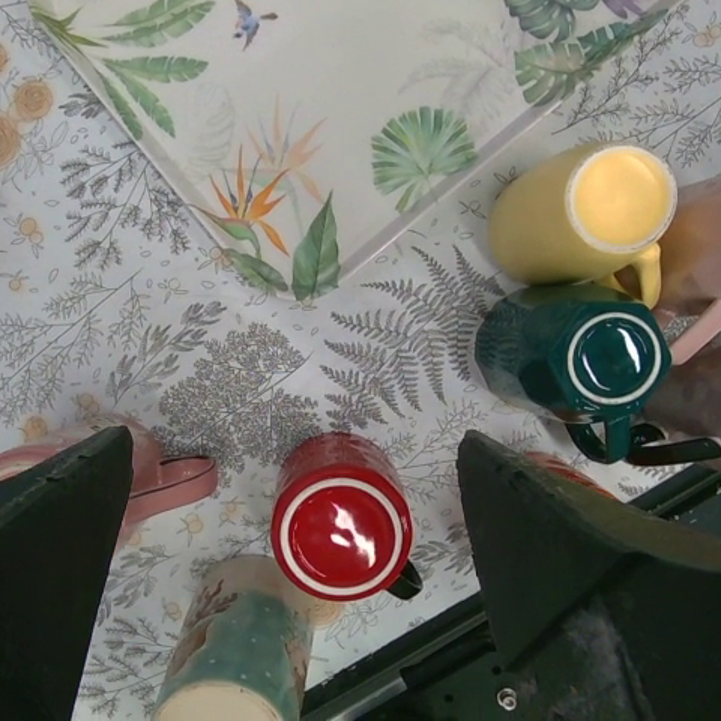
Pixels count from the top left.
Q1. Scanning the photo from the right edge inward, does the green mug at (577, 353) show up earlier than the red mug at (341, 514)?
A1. Yes

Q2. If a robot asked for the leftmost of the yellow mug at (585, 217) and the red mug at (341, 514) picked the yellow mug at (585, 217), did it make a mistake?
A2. Yes

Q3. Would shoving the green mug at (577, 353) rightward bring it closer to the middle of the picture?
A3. No

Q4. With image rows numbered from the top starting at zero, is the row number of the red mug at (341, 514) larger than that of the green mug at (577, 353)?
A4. Yes

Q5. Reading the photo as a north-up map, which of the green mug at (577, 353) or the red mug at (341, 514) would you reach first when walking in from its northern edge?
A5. The green mug

